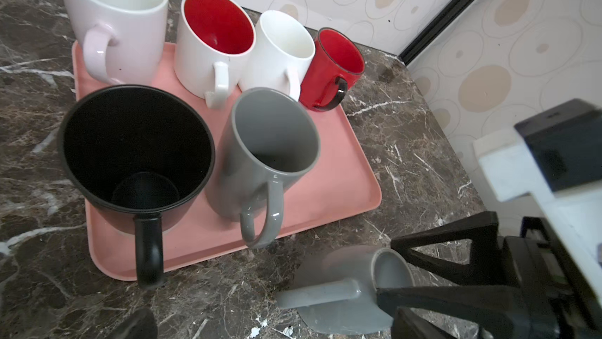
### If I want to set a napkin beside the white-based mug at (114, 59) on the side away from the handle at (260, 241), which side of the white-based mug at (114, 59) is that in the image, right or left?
left

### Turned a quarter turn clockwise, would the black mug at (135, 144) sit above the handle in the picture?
yes

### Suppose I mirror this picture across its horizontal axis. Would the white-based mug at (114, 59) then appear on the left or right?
left

